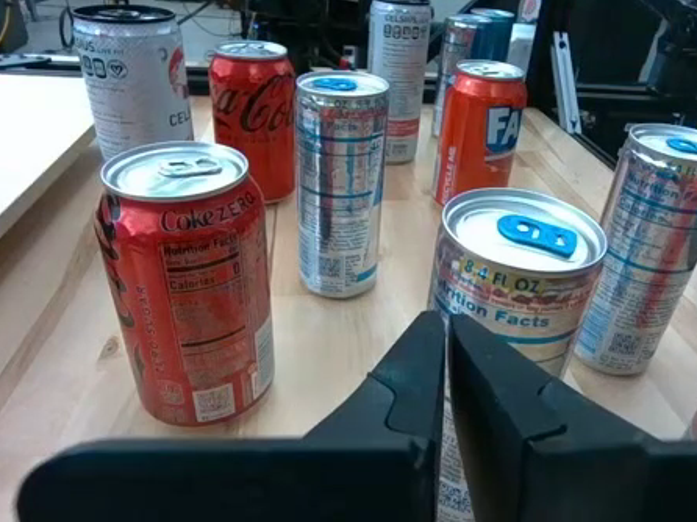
1. With a horizontal ruler's zero at the left edge of the photo, which has the smaller reading, the red can at (182,233) or the grey can at (341,97)?
The red can.
2. Suppose a check flags an error unless the grey can at (341,97) sits right of the gripper from the camera's view. Would the check pass?
No.
3. Suppose a laser rangefinder on the camera measures both. Which reflection returns later, the red can at (182,233) or the white can at (130,46)?
The white can.
4. Suppose someone stood far beyond both objects, looking straight back toward the camera. Which would be farther from them, the white can at (130,46) or the red can at (182,233)?
The red can.
5. Pushing it toward the image centre, which direction does the red can at (182,233) go: right or left?
Right.
6. If a grasp were aimed at the exact centre of this view, on which side of the gripper would the white can at (130,46) be, right or left?
Left.
